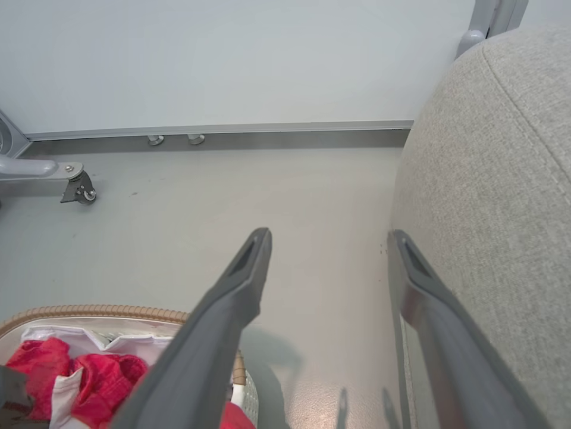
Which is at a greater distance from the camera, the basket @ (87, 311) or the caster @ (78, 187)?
The caster.

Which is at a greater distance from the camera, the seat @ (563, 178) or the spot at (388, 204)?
The spot at (388, 204).

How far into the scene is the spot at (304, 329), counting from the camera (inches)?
16.2 inches.

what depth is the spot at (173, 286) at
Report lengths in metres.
0.493 metres.

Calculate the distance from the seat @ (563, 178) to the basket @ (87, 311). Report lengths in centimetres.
39.8 centimetres.

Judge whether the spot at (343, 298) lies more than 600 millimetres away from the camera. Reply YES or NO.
NO.

